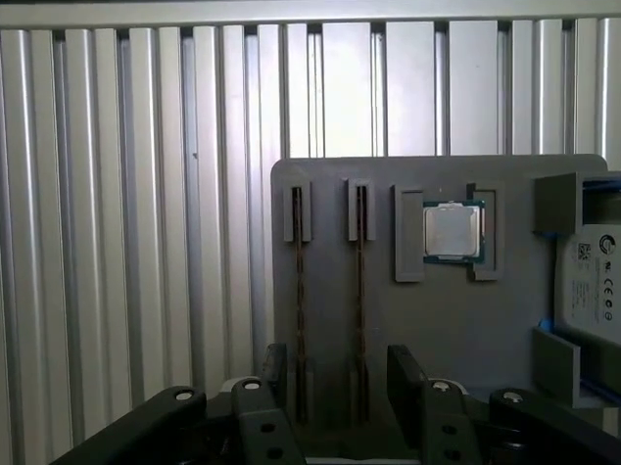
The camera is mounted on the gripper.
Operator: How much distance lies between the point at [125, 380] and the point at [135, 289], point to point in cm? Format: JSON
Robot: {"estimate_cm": 6.0}
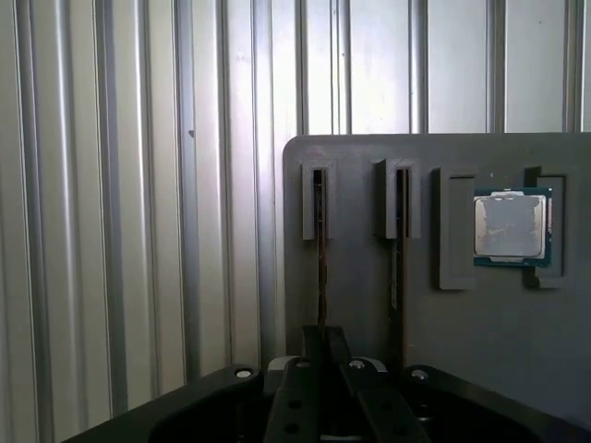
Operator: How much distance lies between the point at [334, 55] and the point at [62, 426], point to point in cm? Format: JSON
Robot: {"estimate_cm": 24.0}
